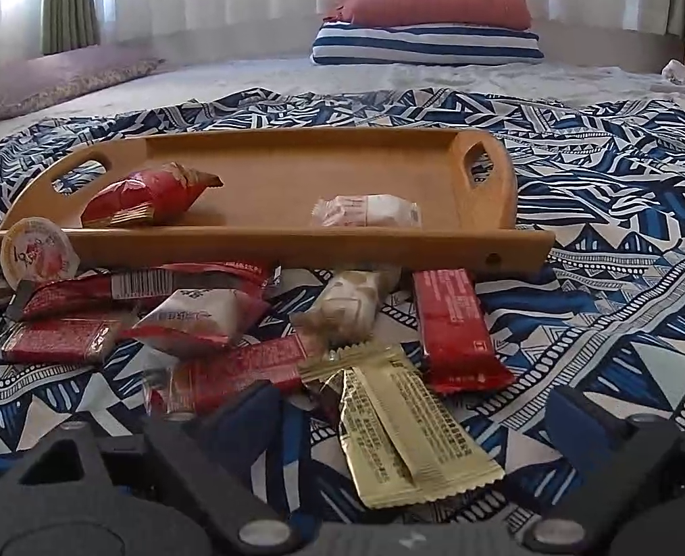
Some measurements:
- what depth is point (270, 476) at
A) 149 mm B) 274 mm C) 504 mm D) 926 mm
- A
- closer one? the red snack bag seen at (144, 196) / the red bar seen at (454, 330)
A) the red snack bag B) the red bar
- B
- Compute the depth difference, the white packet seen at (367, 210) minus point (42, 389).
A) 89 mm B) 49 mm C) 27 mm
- A
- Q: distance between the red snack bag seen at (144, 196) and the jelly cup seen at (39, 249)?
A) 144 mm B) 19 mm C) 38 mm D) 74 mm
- D
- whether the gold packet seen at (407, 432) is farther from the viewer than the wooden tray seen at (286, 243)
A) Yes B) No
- B
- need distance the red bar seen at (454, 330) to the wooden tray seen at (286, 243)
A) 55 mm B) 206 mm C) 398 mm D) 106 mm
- D
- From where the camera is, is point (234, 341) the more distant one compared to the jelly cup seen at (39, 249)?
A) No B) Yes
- A
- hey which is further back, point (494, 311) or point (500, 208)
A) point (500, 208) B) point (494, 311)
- A
